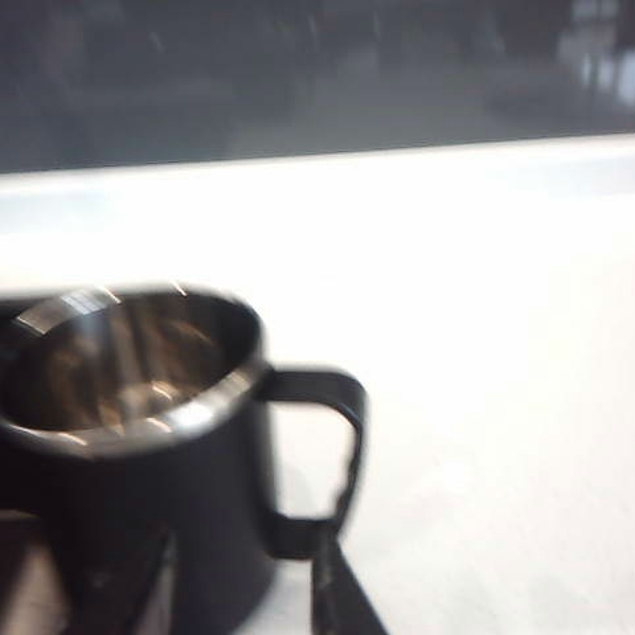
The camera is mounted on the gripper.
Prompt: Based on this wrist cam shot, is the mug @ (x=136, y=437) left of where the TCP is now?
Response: Yes.

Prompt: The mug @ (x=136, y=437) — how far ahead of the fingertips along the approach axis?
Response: The mug @ (x=136, y=437): 55mm.

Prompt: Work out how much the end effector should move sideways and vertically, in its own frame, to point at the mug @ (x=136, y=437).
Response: You'd move 36mm to the left and 28mm down.

